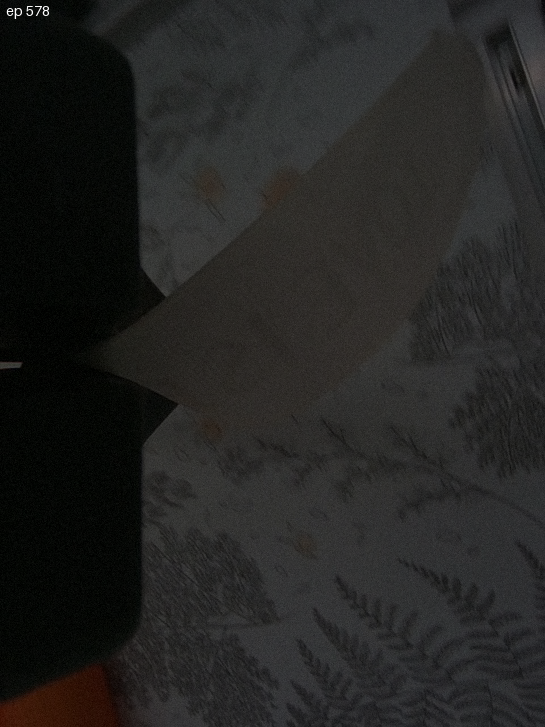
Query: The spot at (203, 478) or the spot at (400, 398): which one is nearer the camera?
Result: the spot at (400, 398)
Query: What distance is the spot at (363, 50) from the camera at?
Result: about 165 mm
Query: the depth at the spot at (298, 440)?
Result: about 189 mm
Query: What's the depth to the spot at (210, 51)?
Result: about 192 mm
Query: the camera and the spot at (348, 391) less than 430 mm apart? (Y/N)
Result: Y
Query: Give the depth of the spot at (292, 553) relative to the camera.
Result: about 194 mm
